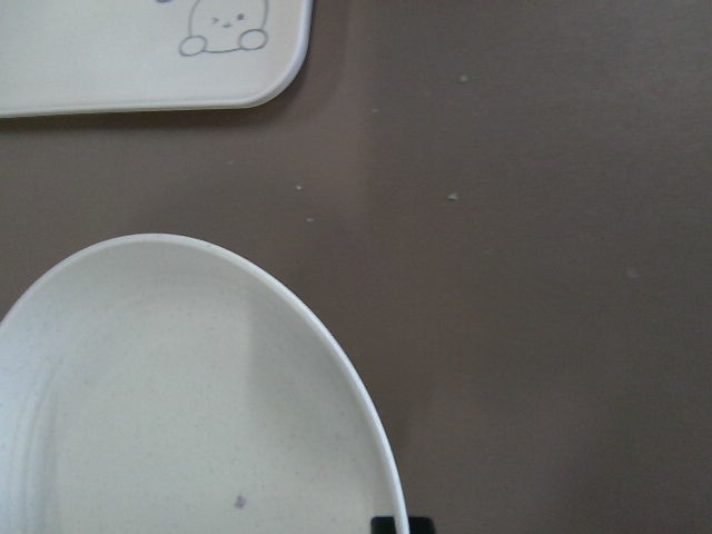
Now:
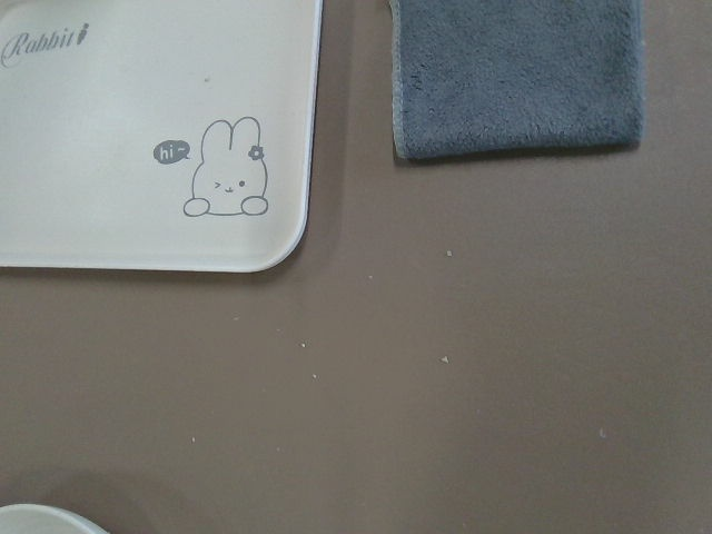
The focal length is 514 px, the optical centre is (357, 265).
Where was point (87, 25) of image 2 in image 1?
out of view
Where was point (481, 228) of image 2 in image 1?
[500, 49]
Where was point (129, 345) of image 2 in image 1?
[119, 193]
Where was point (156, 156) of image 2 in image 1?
out of view
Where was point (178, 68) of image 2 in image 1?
out of view
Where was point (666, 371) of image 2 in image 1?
out of view
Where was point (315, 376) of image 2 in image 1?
[307, 218]
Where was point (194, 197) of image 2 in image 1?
[190, 35]
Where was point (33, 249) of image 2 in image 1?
[30, 100]
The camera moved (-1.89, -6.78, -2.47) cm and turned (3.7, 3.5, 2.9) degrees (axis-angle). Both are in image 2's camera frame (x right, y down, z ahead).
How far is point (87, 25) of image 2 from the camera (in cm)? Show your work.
Match in image 1: out of view, so can't triangulate
Depth ≈ 38.8 cm
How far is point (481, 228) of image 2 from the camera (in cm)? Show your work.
Match in image 1: (500, 49)
Lens distortion: small
Without the rotation = (500, 49) rotated by (-3.7, -3.5, -2.9) degrees = (454, 84)
Disparity in y = 84 − 228 = -144 px
Pixels from centre = 84 − 265 = -181 px
Depth = (focal length × move down − pixels from centre × move ahead) / disparity = (514 × (-6.78) − (-181) × (-2.47)) / (-144) = (-3484.92 − 447.07) / (-144) = -3931.99 / (-144) = 27.3 cm
